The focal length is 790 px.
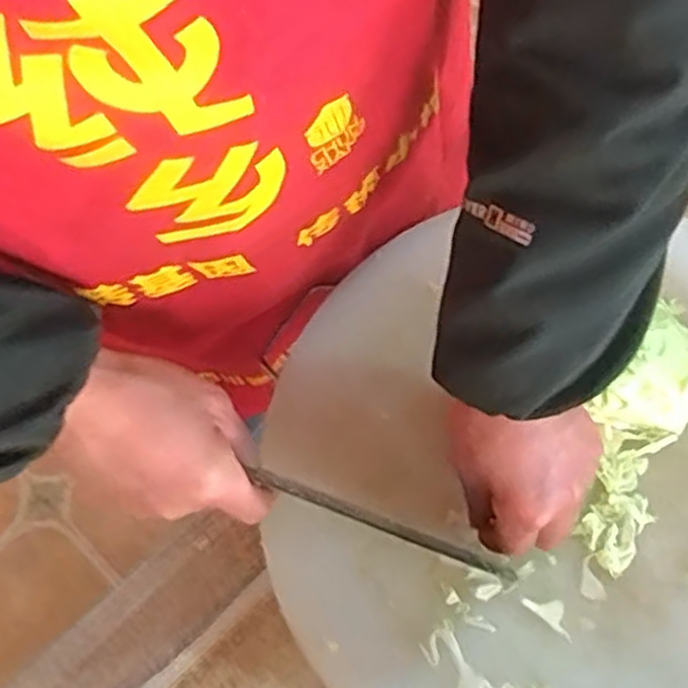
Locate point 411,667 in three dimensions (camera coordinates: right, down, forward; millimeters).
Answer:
(43, 203, 493)

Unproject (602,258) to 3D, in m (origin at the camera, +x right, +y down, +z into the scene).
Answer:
(0.121, -0.040, 0.358)

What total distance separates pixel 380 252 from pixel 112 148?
0.318 metres

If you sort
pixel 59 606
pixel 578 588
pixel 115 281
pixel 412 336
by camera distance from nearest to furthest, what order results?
pixel 115 281 → pixel 578 588 → pixel 412 336 → pixel 59 606

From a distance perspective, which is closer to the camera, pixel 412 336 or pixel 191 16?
pixel 191 16

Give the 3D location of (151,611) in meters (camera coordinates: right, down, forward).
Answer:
(-0.128, 0.182, 0.559)

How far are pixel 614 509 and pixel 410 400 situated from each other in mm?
159

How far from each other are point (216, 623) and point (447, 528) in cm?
16.8

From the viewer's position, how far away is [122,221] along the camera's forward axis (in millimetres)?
356

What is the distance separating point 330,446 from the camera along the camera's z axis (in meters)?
0.554

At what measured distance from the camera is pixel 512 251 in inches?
14.24

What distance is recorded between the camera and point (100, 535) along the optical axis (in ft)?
4.435

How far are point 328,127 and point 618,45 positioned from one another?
0.407 ft

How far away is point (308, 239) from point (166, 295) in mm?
88

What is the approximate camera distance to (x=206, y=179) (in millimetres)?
328

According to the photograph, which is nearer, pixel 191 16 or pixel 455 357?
pixel 191 16

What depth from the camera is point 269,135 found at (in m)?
0.321

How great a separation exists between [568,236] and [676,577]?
10.82 inches

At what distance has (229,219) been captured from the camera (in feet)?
1.213

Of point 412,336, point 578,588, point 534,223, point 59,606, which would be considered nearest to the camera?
point 534,223

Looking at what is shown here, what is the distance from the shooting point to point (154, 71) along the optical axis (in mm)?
262

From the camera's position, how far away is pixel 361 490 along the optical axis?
538 millimetres
